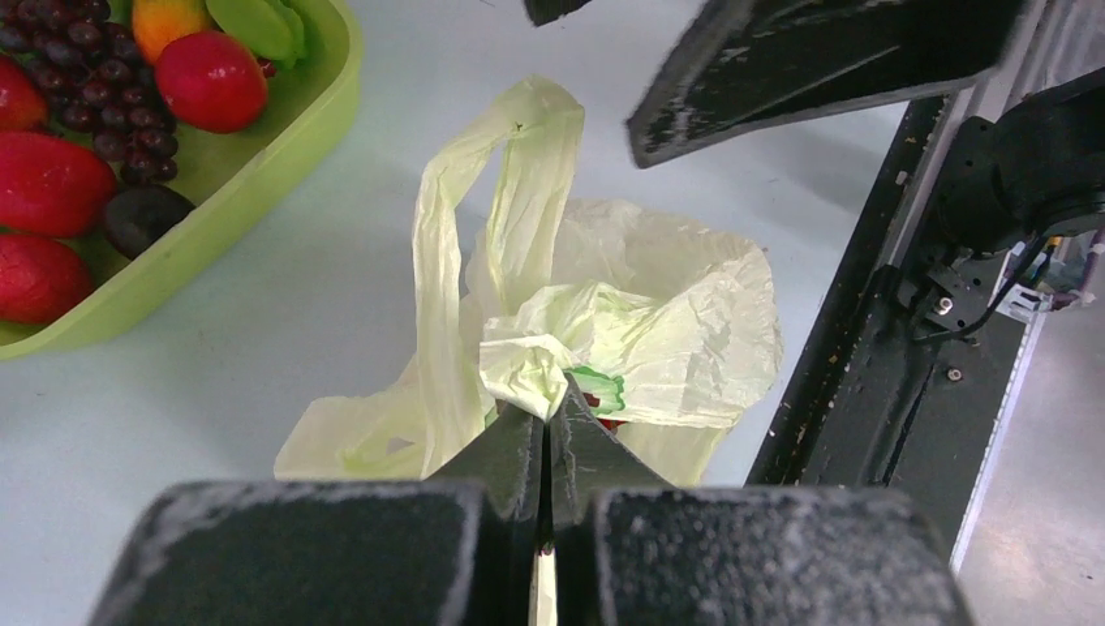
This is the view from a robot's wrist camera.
[request] Is the red apple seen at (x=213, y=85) neither left of the centre nor in the exact middle of the photo?
A: yes B: no
[reply] B: no
[request] Sweeping sideways from the photo's centre, which direction gets you to the edge without ever passing the red apple, left or right?
A: right B: left
[reply] A: right
